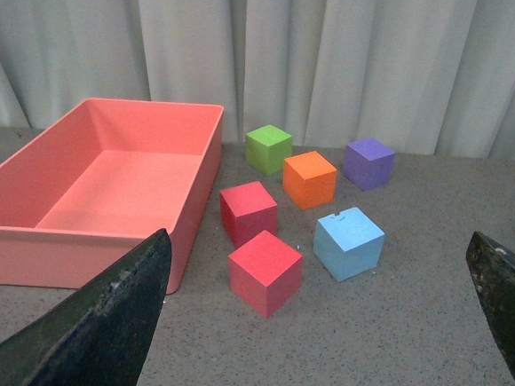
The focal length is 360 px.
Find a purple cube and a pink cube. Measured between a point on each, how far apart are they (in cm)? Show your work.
Purple cube: at (368, 161), depth ≈ 57.5 cm
Pink cube: at (265, 266), depth ≈ 37.7 cm
Difference across the image ≈ 19.8 cm
Depth difference = 57.5 - 37.7 = 19.8 cm
Total distance = √(difference across the image² + depth difference²) = √(19.8² + 19.8²) = 28.0 cm
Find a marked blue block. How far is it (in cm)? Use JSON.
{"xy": [348, 240], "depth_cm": 41.8}
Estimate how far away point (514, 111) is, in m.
0.686
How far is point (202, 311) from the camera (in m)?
0.393
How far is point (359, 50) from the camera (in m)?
0.607
